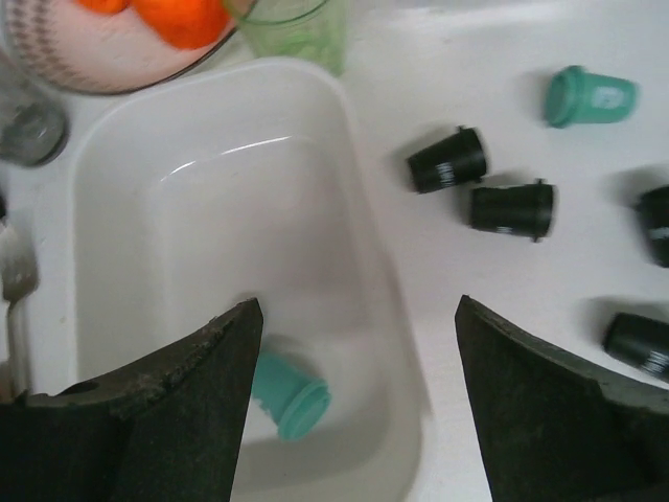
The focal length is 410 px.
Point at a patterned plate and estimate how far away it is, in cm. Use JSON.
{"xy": [85, 51], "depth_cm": 31.4}
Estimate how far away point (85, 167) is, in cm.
23.3
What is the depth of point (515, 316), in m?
0.24
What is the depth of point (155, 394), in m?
0.07
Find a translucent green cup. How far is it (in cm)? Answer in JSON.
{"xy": [296, 28], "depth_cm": 22.3}
